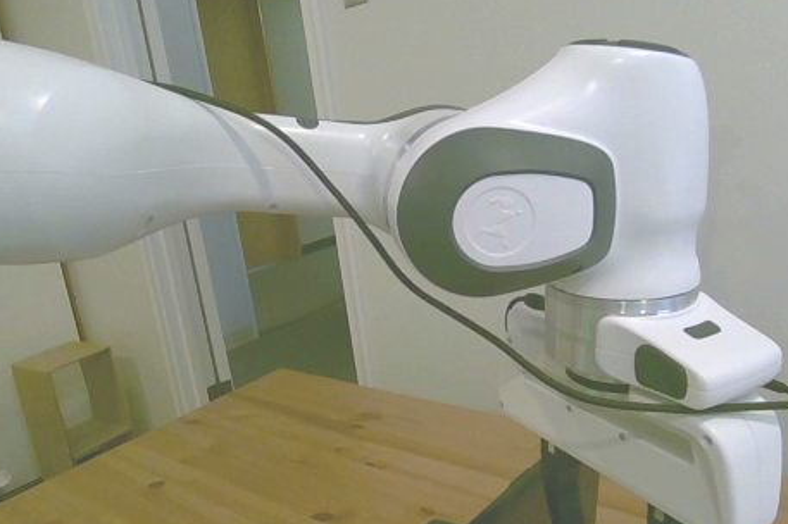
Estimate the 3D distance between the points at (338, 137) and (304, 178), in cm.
3.4
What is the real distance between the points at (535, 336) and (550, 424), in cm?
6.0
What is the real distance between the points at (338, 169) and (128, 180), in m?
0.141
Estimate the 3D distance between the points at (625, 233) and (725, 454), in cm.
11.8
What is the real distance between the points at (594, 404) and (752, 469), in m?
0.100
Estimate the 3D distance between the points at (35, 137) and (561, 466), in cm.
37.0
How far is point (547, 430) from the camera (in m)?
0.455
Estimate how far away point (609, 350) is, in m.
0.361
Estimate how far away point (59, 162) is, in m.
0.295
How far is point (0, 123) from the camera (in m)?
0.283
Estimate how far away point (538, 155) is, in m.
0.315
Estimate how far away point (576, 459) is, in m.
0.467
